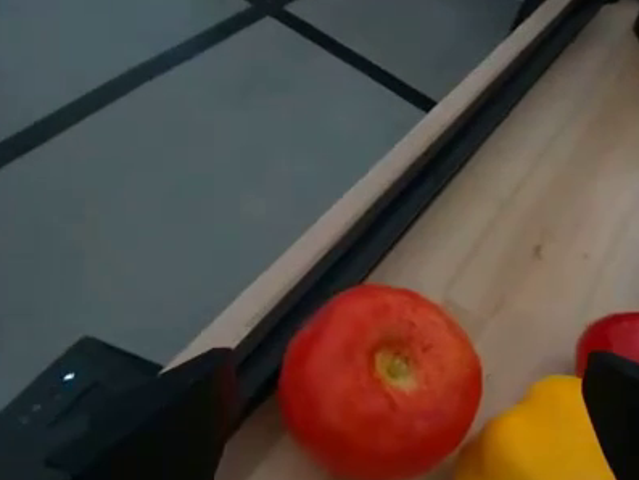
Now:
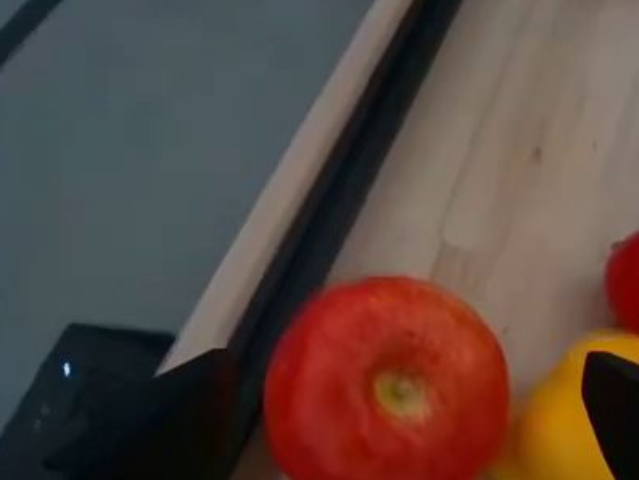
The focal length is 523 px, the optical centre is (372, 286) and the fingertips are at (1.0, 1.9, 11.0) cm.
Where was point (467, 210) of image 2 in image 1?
[472, 278]
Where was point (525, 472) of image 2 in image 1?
[482, 470]
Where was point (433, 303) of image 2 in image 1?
[433, 310]
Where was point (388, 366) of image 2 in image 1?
[389, 347]
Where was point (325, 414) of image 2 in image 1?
[335, 370]
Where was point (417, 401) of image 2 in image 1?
[407, 378]
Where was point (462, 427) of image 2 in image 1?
[438, 406]
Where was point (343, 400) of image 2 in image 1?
[351, 362]
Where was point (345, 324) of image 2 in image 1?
[364, 306]
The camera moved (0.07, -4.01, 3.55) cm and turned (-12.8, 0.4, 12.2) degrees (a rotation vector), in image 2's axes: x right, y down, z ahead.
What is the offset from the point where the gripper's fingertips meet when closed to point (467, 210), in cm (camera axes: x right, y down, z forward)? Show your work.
Match in image 1: (472, 278)
Lens distortion: small
Corrected for the turn = (472, 278) rotated by (12.8, -0.4, -12.2) degrees = (455, 138)
Parallax in y = 138 - 210 = -72 px
Pixels from centre = 138 - 286 = -148 px
Depth = (focal length · move down - pixels from centre · move ahead) / parallax = (523 · (-4.01) - (-148) · 3.55) / (-72) = (-2097.23 - (-525.4)) / (-72) = -1571.83 / (-72) = 21.8 cm
Right of the camera = (x - centre x) · depth / focal length = (467 - 372) · 21.8 / 523 = 4.0 cm
Down from the camera = (y - centre y) · depth / focal length = (210 - 286) · 21.8 / 523 = -3.2 cm
From the fingertips = (right, down, depth) - fingertips = (4.0, -3.2, 21.8) - (1.0, 1.9, 11.0) = (3.0, -5.1, 10.8) cm
Between the fingers? no
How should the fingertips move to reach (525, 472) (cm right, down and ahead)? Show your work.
Match in image 1: (482, 470)
Lens distortion: small
Corrected for the turn = (482, 470) rotated by (12.8, -0.4, -12.2) degrees = (496, 322)
Parallax in y = 322 - 472 = -150 px
Pixels from centre = 322 - 286 = 36 px
Depth = (focal length · move down - pixels from centre · move ahead) / parallax = (523 · (-4.01) - 36 · 3.55) / (-150) = (-2097.23 - 127.8) / (-150) = -2225.03 / (-150) = 14.8 cm
Right of the camera = (x - centre x) · depth / focal length = (525 - 372) · 14.8 / 523 = 4.3 cm
Down from the camera = (y - centre y) · depth / focal length = (472 - 286) · 14.8 / 523 = 5.3 cm
From the fingertips = (right, down, depth) - fingertips = (4.3, 5.3, 14.8) - (1.0, 1.9, 11.0) = (3.3, 3.4, 3.8) cm
Between the fingers? no
